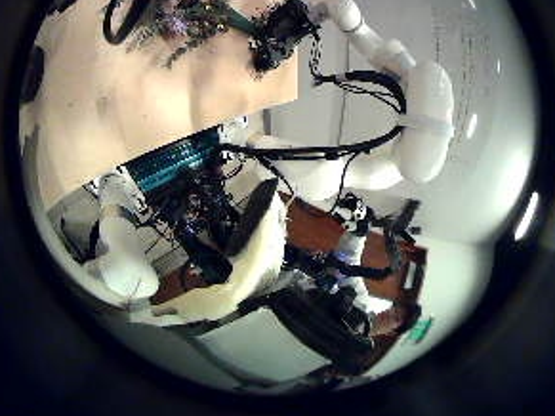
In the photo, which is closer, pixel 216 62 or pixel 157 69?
pixel 157 69

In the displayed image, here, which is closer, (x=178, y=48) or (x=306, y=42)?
(x=178, y=48)

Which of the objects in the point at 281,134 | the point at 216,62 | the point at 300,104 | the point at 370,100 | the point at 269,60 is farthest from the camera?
the point at 281,134

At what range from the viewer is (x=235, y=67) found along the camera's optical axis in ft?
0.929

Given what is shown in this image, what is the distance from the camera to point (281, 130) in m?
1.344

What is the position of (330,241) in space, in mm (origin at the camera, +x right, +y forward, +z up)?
(518, 1508, -366)

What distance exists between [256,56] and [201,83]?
0.235m

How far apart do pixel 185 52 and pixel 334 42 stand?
999 mm

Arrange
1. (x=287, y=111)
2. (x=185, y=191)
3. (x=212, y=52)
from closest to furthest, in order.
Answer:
(x=212, y=52)
(x=185, y=191)
(x=287, y=111)

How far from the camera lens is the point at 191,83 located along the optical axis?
0.782 feet

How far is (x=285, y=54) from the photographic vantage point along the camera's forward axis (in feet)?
0.892

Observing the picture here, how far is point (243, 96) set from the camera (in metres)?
0.373

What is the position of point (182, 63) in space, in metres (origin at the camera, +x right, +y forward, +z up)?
(-0.251, 0.186, 0.307)

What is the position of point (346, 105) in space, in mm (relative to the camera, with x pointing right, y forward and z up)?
(521, 795, 682)

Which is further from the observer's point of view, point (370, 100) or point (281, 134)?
point (281, 134)

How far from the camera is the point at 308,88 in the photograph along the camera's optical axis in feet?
2.796

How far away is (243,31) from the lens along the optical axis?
0.197 m

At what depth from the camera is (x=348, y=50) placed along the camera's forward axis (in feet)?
1.557

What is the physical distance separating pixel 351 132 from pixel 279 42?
2.978ft

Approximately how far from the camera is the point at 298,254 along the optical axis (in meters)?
0.704

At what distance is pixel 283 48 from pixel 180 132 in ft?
1.371

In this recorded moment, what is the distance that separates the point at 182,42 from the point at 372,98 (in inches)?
42.78

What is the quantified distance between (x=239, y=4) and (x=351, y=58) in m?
0.828
